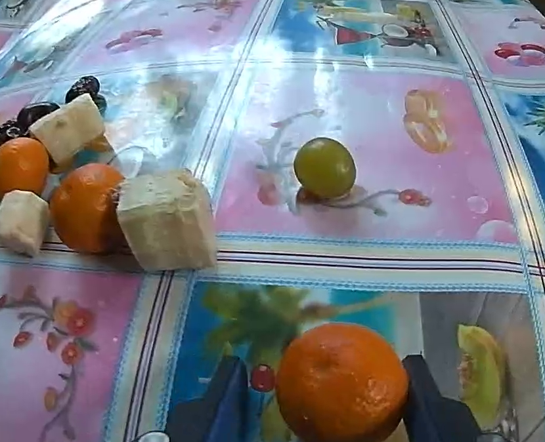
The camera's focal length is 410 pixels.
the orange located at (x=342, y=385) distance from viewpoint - 3.4 in
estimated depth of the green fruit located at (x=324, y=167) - 6.2 in
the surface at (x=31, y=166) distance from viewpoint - 6.6 in
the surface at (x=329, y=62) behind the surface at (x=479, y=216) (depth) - 3.3 in
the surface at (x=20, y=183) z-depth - 6.5 in
